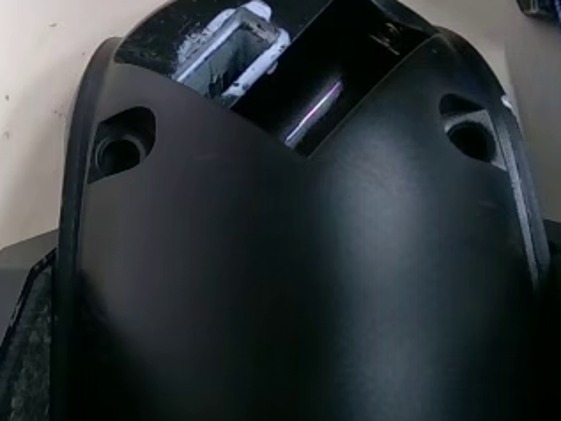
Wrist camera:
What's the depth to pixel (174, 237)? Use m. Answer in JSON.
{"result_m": 0.077}

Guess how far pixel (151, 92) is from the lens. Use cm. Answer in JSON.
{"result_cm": 8.5}

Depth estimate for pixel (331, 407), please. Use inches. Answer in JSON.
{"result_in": 2.9}

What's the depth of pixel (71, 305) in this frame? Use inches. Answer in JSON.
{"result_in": 3.0}

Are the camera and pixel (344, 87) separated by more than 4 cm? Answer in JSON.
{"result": true}

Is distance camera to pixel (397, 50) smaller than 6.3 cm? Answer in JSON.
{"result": false}

